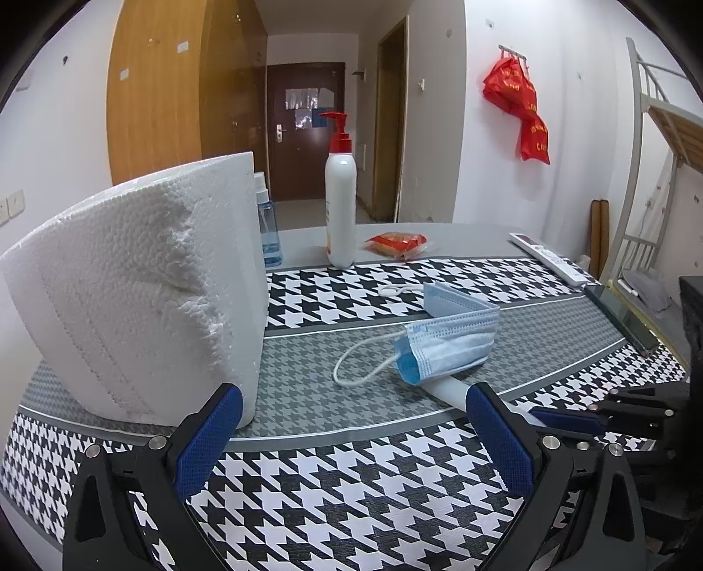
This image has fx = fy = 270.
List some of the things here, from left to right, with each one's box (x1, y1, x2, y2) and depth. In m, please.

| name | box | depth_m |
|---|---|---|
| brown door | [268, 63, 345, 201] | 3.235 |
| white pump bottle | [322, 112, 357, 268] | 0.285 |
| blue face mask | [333, 283, 500, 387] | 0.197 |
| red plastic bag | [364, 232, 429, 260] | 0.364 |
| brown door | [372, 20, 407, 222] | 2.101 |
| white tube | [421, 376, 469, 412] | 0.185 |
| white remote control | [510, 233, 590, 287] | 0.355 |
| red plastic bag | [520, 116, 550, 165] | 1.012 |

